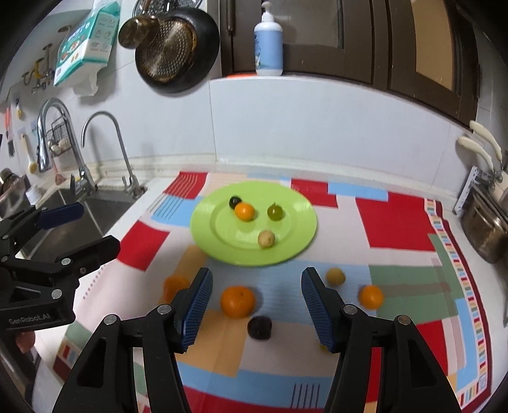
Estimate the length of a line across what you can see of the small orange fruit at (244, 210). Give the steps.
True size ≈ 3.7 cm
Opposite edges: (235, 206), (254, 216)
Size in the image = √((254 − 235)² + (216 − 206)²) = 21 px
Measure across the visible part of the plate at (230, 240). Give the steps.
True size ≈ 21.4 cm
Opposite edges: (190, 223), (316, 223)
Size in the image = 316 − 190 = 126 px
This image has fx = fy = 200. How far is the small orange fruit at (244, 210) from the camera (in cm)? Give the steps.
Depth = focal length × true size / size in the image = 200 × 3.7 / 21 = 35.2 cm
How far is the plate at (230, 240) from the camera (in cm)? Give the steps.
Depth = focal length × true size / size in the image = 200 × 21.4 / 126 = 34.0 cm
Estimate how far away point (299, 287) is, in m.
0.25
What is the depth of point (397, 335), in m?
0.05
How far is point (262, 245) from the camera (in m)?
0.28
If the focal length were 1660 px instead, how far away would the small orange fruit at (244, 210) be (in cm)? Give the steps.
Depth = focal length × true size / size in the image = 1660 × 3.7 / 21 = 292.5 cm
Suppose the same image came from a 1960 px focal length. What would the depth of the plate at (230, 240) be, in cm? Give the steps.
Depth = focal length × true size / size in the image = 1960 × 21.4 / 126 = 332.9 cm
